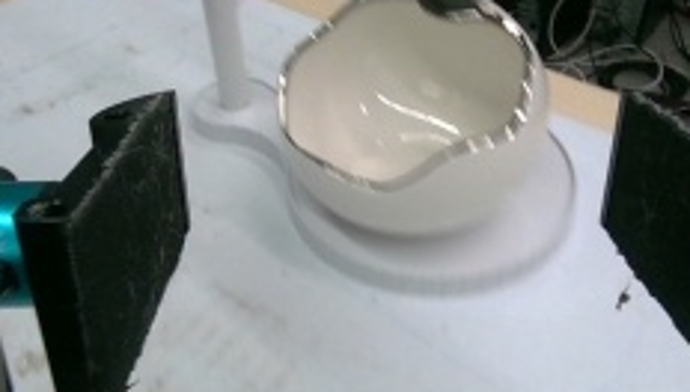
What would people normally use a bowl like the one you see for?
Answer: A bowl is normally used for holding food or small items.
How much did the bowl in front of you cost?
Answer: I can't tell its price from the picture.
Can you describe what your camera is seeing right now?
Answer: A glossy, pale bowl with a wavy, silvery rim sits on a round white base on a white surface, between two black gripper fingers, with dark cables in the background.
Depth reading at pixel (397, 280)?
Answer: 0.326 meters
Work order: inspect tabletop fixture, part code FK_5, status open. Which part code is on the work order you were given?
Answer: FK_5
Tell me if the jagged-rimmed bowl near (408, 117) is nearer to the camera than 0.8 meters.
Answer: Yes
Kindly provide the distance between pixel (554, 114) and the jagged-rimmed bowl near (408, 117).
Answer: 0.125 meters
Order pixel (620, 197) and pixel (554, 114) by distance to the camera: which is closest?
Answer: Pixel (620, 197)
